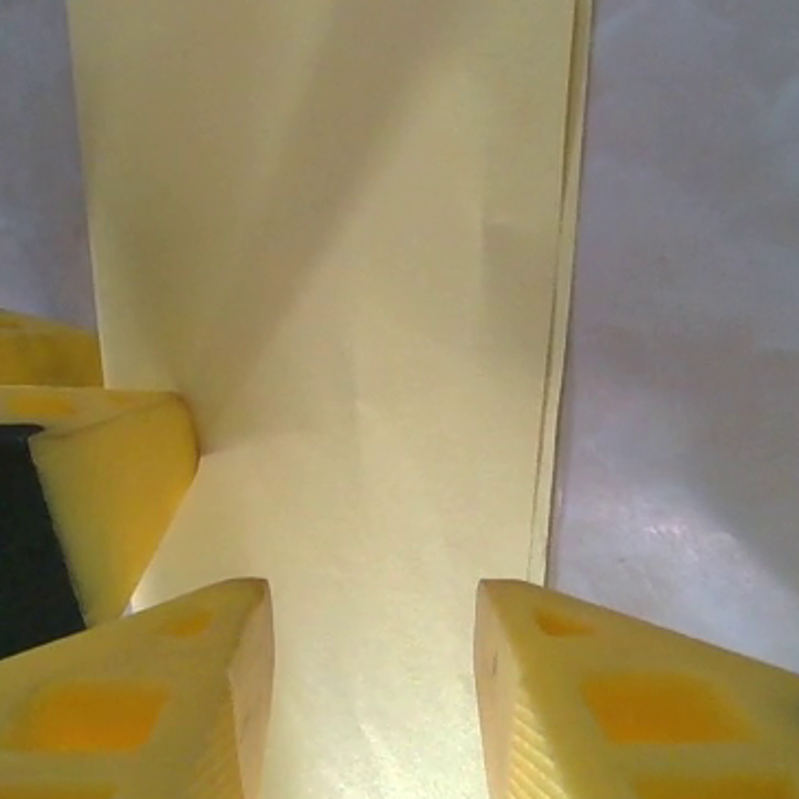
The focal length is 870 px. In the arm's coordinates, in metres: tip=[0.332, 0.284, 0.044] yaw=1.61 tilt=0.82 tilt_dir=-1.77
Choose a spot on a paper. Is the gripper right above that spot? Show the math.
Paper: at (370, 199)
Where the gripper would land: (553, 512)
Error right in the image ≈ -0.033 m
Error up in the image ≈ 0.038 m
Image right, in the arm's axes = (cos(yaw), sin(yaw)) = (cos(1.61), sin(1.61)) = (-0.039, 0.999)
Image up, in the arm's axes = (-sin(yaw), cos(yaw)) = (-0.999, -0.039)
Move = error right × image right + error up × image up = -0.033 × (-0.039, 0.999) + 0.038 × (-0.999, -0.039) = (-0.037, -0.034) m
Goal = tip + move = (0.332, 0.284) + (-0.037, -0.034) = (0.295, 0.250) m
Distance to move = √((-0.037)² + (-0.034)²) = 0.050 m
Lined up (within 0.02 m)? 0.050 ≥ 0.02, so no
